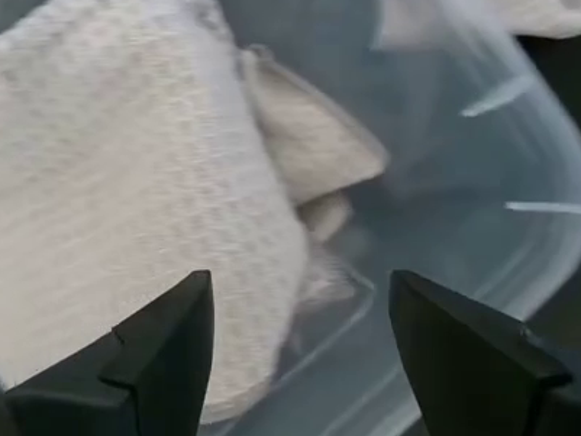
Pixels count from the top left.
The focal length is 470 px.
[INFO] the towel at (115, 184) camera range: 6.6 inches
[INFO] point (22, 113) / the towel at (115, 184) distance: 1.6 inches
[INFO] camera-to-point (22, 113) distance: 6.4 inches
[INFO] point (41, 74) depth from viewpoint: 6.3 inches
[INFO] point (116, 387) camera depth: 2.2 inches
